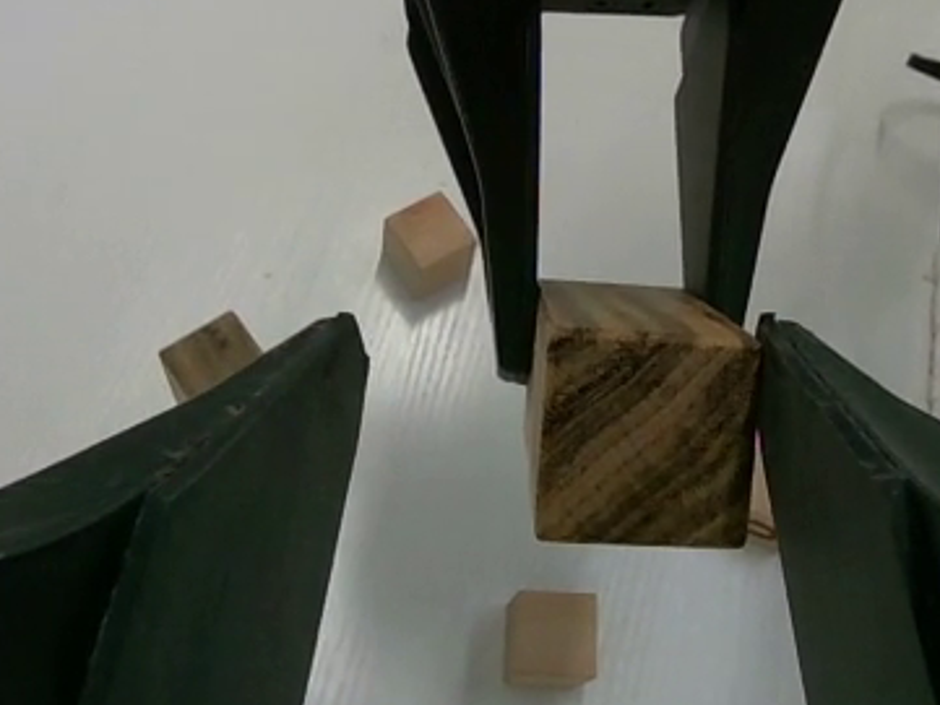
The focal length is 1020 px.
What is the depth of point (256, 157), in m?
0.471
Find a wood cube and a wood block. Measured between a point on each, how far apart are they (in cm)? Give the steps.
Wood cube: pixel (428, 243), depth ~ 43.6 cm
Wood block: pixel (550, 649), depth ~ 36.5 cm
Offset across the image ~ 15.4 cm
Depth offset = 43.6 - 36.5 = 7.1 cm
Distance = sqrt(offset across the image**2 + depth offset**2) = sqrt(15.4**2 + 7.1**2) = 17.0 cm
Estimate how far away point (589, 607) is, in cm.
37.5
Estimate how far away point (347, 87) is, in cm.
50.1
